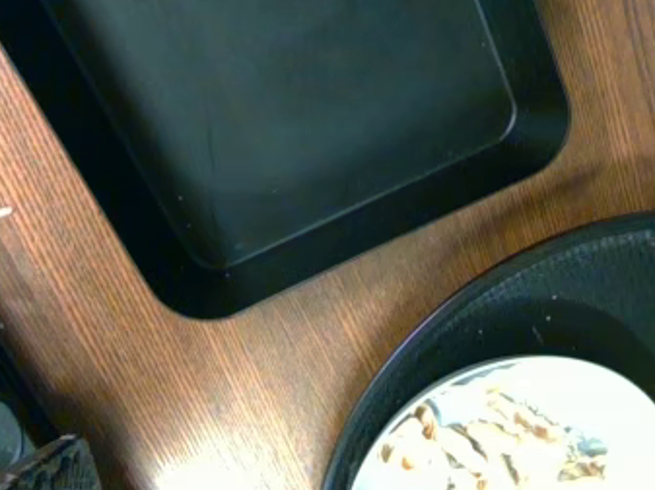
Question: Along the approach direction, how far is the black tray at x=278, y=47 past the fingertips?
Answer: 8.4 inches

Question: For the next grasp on the black tray at x=278, y=47, shift left or shift right?
Answer: left

Question: In the camera's picture, would you move the gripper up or down to point at the black tray at x=278, y=47?
Answer: up

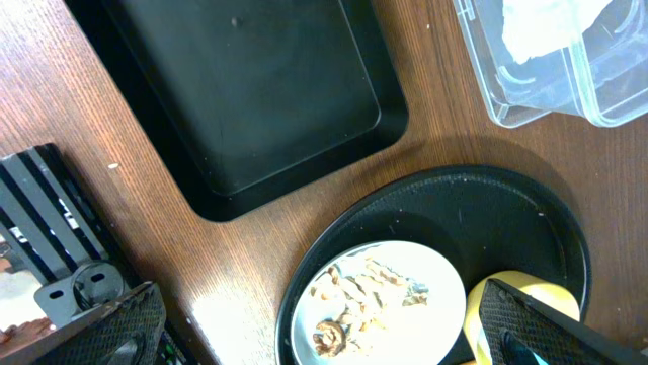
Question: Along the approach direction, how far is the black tray at x=255, y=79 past the fingertips?
Answer: 8.4 inches

Question: For the next grasp on the black tray at x=255, y=79, shift left or shift right?
Answer: left

Question: In the camera's picture, would you move the gripper up or down to point at the black tray at x=255, y=79?
Answer: up

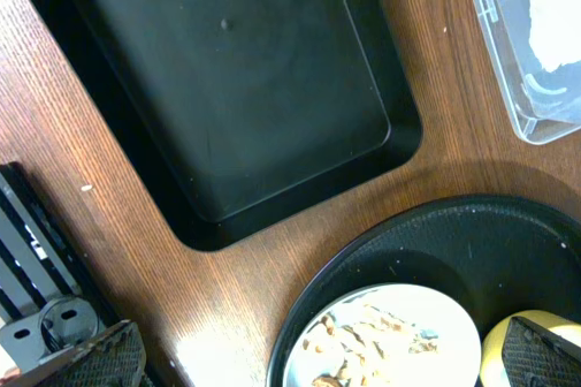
Question: Along the approach direction, how far is the black tray at x=250, y=91 past the fingertips?
Answer: 8.4 inches

Question: For the next grasp on the black tray at x=250, y=91, shift left or shift right?
Answer: left

Question: In the camera's picture, would you move the gripper up or down to point at the black tray at x=250, y=91?
Answer: up

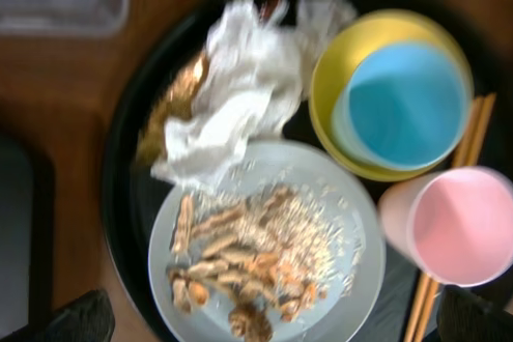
Question: Along the approach direction, how far is the black tray at x=134, y=193 past the fingertips?
Answer: 6.7 inches

Question: For the next grasp on the pink cup at x=454, y=212, shift left or shift right?
Answer: right

